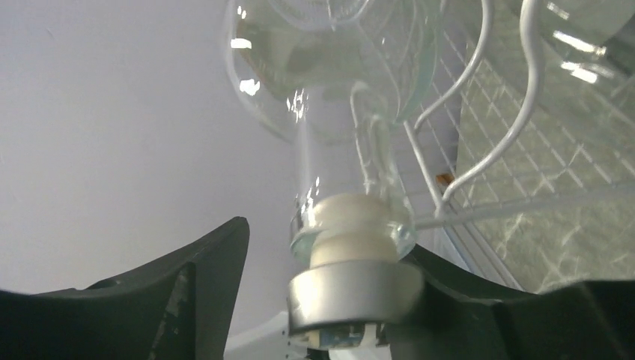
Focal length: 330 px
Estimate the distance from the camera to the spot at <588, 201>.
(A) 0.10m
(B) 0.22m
(B)
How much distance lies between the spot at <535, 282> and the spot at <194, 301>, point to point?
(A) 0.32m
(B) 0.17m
(A)
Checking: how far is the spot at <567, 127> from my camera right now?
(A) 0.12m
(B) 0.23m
(B)
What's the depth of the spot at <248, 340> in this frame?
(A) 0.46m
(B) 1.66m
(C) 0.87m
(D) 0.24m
(A)
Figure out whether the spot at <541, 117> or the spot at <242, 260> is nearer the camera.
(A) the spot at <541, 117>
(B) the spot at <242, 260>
(B)
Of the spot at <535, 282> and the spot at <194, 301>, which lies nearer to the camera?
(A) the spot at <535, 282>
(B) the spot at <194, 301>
(B)
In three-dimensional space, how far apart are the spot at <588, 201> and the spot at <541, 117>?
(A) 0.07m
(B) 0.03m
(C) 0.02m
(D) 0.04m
(A)
